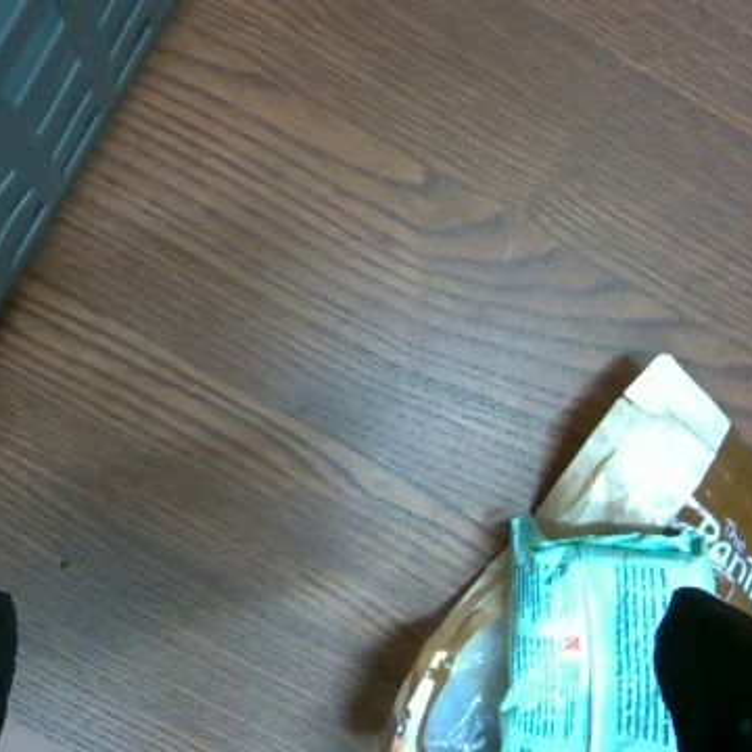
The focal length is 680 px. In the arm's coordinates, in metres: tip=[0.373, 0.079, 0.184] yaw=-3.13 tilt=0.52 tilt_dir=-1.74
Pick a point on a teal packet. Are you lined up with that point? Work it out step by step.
Teal packet: at (594, 583)
Going straight down, the gripper lands at: (281, 480)
Error right in the picture: about 0.115 m
Error up in the picture: about -0.033 m
Picture right, in the arm's axes = (cos(yaw), sin(yaw)) = (cos(-3.13), sin(-3.13)) = (-1.000, -0.012)
Picture up, in the arm's axes = (-sin(yaw), cos(yaw)) = (0.012, -1.000)
Move = error right * picture right + error up * picture up = 0.115 * (-1.000, -0.012) + (-0.033) * (0.012, -1.000) = (-0.115, 0.032) m
Goal = tip + move = (0.373, 0.079) + (-0.115, 0.032) = (0.258, 0.111) m
Distance to move = sqrt((-0.115)^2 + 0.032^2) = 0.119 m
Lined up (within 0.02 m)? 0.119 >= 0.02, so no
